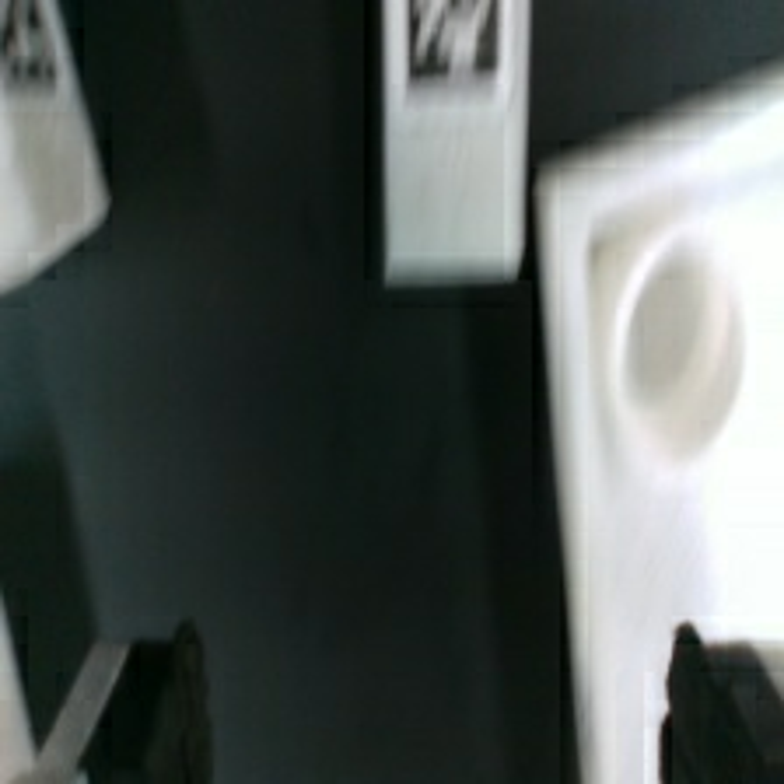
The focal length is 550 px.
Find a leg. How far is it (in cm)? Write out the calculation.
Location: (456, 141)
Edges: (383, 143), (526, 143)
Apparent span = 526 - 383 = 143 px
Real span ≈ 3.2 cm
Depth = focal length · real span / apparent span = 550 · 3.2 / 143 = 12.3 cm
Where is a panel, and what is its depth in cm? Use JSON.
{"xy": [666, 526], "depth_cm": 15.9}
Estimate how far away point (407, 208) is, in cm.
12.7
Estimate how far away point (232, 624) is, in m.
0.18
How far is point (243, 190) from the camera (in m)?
0.16
